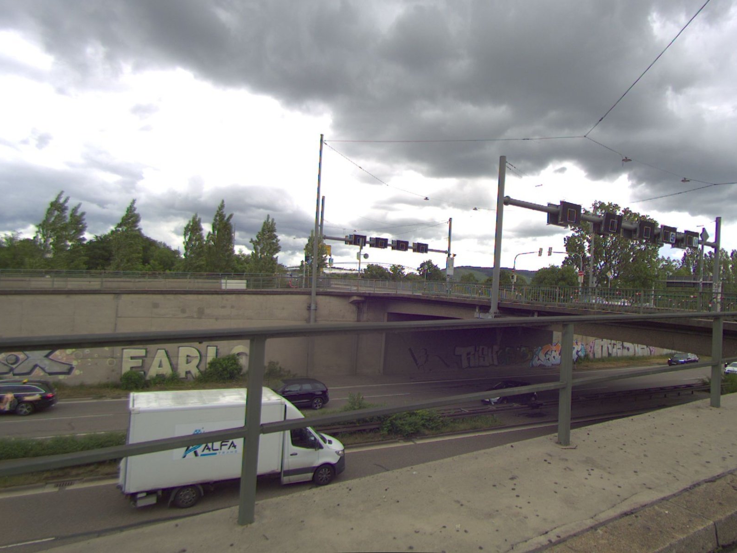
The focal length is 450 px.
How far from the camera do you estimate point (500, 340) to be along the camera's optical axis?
148 feet

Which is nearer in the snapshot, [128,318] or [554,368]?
[128,318]

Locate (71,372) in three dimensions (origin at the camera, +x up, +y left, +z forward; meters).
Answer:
(-5.63, 18.10, 28.60)

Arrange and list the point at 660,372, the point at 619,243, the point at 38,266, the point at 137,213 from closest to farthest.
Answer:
the point at 38,266, the point at 137,213, the point at 660,372, the point at 619,243

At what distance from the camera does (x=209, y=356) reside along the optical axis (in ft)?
105

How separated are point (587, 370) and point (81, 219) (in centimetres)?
5068

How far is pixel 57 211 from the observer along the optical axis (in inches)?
1476

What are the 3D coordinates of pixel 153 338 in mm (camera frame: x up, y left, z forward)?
(-3903, 14132, 30609)

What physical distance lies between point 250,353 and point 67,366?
10965mm

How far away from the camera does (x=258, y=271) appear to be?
4413 cm

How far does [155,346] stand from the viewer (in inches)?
1209

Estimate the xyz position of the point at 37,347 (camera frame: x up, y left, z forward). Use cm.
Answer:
(-407, 1955, 2786)

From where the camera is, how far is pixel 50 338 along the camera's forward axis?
28.2 metres

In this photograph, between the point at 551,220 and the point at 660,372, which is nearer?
the point at 551,220

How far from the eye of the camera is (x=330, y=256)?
55.3 metres

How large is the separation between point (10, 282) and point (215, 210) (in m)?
19.6

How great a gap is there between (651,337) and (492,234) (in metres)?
9.24

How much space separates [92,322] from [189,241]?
1425cm

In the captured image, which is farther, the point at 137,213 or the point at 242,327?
the point at 137,213

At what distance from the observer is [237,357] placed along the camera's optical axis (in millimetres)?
33094

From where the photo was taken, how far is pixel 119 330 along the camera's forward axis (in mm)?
29806

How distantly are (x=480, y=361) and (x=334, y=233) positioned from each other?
75.5ft

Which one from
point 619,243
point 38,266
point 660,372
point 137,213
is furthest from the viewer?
point 619,243
